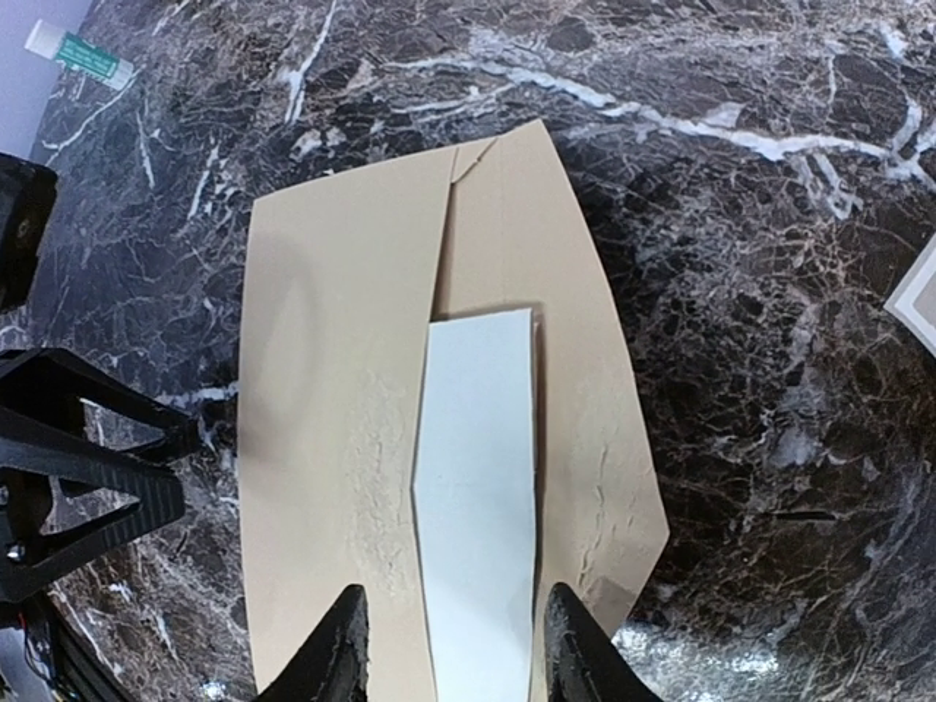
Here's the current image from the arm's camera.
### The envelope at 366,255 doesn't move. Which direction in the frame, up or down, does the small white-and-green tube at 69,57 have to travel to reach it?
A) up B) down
B

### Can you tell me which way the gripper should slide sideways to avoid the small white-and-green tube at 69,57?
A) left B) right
B

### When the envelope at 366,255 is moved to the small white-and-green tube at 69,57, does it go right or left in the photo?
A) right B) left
B

